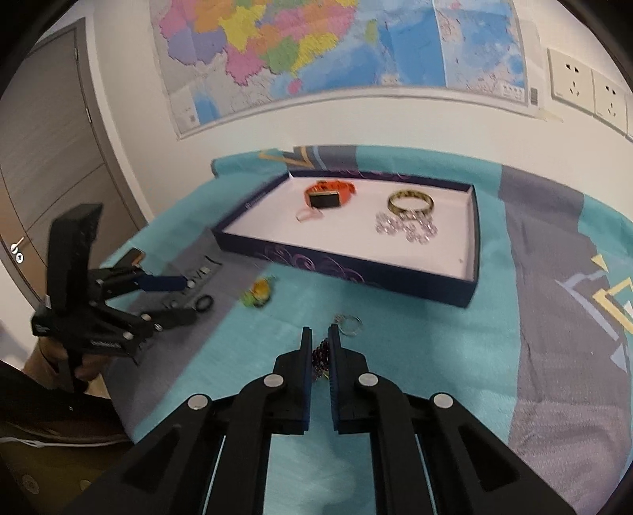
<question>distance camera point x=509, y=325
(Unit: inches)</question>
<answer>5.9 inches.</answer>
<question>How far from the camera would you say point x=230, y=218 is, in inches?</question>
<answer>12.1 inches.</answer>
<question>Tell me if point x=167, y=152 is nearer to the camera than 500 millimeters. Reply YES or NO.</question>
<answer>NO.</answer>
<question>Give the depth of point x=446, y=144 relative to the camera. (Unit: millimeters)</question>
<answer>313 millimeters.</answer>
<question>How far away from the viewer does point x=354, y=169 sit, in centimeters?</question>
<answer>41.5 centimeters.</answer>
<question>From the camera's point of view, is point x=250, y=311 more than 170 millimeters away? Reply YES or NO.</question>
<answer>YES.</answer>
